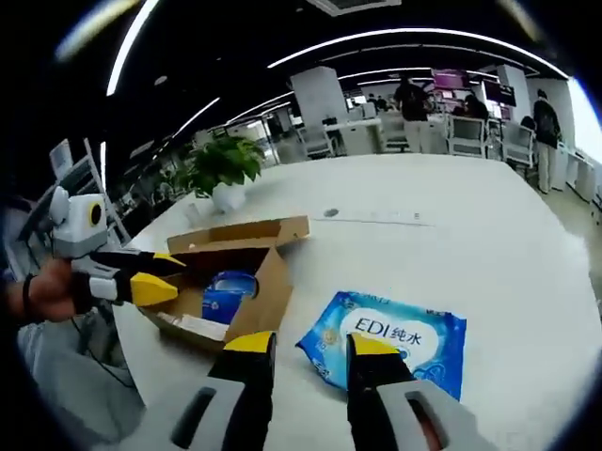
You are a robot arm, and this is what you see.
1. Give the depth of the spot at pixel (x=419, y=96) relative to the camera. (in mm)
1730
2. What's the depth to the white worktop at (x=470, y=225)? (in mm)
318
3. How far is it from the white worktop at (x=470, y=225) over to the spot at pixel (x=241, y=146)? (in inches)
29.4
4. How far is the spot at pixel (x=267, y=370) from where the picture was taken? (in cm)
7.2
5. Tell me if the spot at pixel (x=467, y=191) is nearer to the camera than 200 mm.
nope
